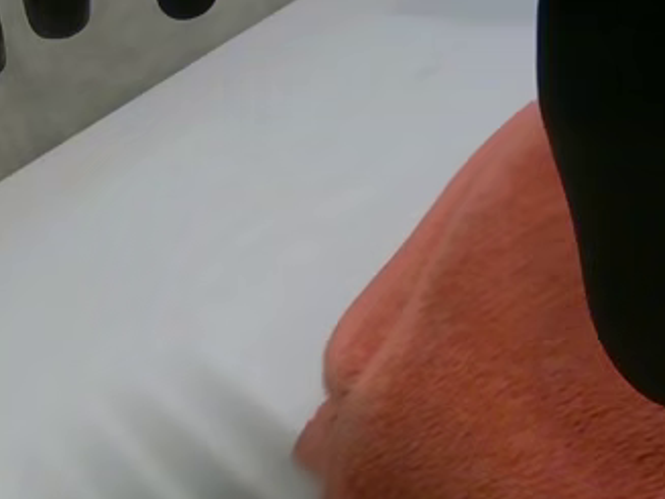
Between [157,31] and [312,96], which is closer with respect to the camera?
[312,96]

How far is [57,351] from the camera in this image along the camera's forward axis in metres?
0.385

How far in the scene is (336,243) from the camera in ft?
1.247

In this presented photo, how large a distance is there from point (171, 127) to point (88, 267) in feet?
0.688

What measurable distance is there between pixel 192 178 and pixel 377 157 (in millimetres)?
137

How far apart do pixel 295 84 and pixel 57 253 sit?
0.721 feet

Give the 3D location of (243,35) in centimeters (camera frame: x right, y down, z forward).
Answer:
(-9.1, -21.2, 80.9)

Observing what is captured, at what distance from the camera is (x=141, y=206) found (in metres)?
0.508

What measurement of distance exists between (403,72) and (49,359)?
0.295 meters

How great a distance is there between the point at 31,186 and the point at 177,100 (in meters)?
0.147

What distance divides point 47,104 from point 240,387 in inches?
20.16

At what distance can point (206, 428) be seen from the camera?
0.295 meters

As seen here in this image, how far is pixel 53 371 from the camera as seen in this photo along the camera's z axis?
36.9 cm

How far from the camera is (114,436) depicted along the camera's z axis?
1.012ft

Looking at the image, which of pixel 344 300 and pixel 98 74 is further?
pixel 98 74

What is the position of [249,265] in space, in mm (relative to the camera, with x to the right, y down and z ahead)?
(-41, 8, 390)

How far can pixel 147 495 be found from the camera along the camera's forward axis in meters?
0.274

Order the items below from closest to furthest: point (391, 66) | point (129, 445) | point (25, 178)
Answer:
point (129, 445)
point (391, 66)
point (25, 178)

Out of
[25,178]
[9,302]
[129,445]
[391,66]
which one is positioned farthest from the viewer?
[25,178]

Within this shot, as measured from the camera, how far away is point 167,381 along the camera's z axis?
32.9 cm

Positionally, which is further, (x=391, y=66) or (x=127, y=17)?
(x=127, y=17)

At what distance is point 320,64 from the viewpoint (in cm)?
62.1

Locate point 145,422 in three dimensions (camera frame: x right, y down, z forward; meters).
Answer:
(-0.075, 0.070, 0.311)
